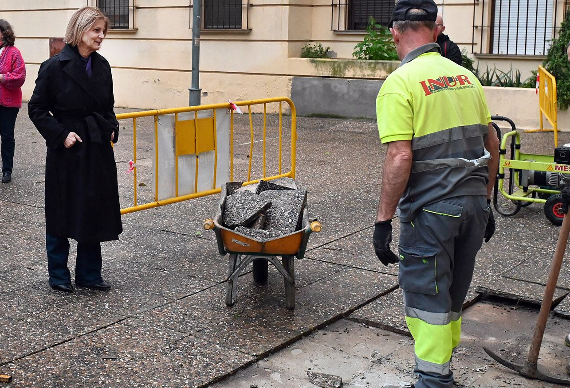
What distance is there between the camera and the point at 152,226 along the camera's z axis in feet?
24.5

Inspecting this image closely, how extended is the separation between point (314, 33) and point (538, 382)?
1311 centimetres

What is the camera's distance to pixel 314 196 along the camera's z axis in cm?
874

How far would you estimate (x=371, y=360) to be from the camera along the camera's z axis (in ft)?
14.9

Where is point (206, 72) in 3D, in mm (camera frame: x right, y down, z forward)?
(-1730, -2659, 17612)

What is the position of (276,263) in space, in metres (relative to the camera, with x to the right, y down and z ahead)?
(-0.05, 0.45, 5.18)

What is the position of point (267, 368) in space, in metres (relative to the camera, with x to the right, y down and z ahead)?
(-0.10, 0.96, 4.43)

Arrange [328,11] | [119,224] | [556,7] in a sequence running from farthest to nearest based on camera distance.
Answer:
[328,11] > [556,7] > [119,224]

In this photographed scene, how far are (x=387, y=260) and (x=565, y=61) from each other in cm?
1034

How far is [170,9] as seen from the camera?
1788 cm

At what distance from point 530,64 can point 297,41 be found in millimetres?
4829

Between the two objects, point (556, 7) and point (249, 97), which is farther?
point (249, 97)

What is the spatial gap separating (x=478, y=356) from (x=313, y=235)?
2.78 m

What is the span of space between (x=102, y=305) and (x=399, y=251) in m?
2.29

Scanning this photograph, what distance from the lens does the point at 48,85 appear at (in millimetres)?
5351

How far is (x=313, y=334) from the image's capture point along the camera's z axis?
4.93m

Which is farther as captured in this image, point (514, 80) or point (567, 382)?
point (514, 80)

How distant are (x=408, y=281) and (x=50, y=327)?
2.30 m

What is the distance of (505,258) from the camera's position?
21.2ft

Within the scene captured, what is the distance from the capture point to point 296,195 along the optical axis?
18.8ft

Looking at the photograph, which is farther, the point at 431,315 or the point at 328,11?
the point at 328,11

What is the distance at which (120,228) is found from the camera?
5673 mm

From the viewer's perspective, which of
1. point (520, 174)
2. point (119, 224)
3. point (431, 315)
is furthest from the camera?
point (520, 174)
